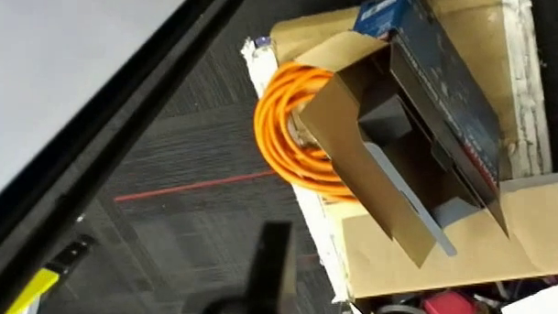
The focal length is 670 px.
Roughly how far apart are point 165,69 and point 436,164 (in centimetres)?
50.2

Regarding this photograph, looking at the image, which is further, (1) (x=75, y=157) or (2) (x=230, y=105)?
(2) (x=230, y=105)

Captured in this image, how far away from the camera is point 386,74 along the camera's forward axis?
106.0cm

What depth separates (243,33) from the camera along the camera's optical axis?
5.405ft

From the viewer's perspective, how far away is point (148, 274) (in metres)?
2.156

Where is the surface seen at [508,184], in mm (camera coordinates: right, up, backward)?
(443, -53, -1258)

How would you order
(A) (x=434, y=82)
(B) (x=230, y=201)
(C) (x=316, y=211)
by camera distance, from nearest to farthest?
(A) (x=434, y=82) < (C) (x=316, y=211) < (B) (x=230, y=201)

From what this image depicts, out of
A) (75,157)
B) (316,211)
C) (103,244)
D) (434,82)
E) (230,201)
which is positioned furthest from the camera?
(103,244)

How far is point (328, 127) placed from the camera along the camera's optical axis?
102.7 cm

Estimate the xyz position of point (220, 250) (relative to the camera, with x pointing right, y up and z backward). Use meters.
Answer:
(-0.171, -0.279, -2.026)

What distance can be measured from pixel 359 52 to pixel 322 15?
0.402 m

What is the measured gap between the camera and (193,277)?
2122 millimetres

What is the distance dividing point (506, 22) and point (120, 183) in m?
1.168

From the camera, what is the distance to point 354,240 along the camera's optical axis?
4.361ft

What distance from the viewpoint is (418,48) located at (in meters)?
1.141

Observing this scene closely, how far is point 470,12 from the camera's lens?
4.262ft

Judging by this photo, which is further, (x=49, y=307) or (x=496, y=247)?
(x=49, y=307)

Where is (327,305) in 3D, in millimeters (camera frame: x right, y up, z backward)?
(153, -463, -2084)

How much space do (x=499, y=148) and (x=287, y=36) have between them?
0.512 m

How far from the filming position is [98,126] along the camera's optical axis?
612 mm

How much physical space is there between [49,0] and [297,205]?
50.20 inches

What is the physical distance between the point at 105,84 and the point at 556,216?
2.838 ft
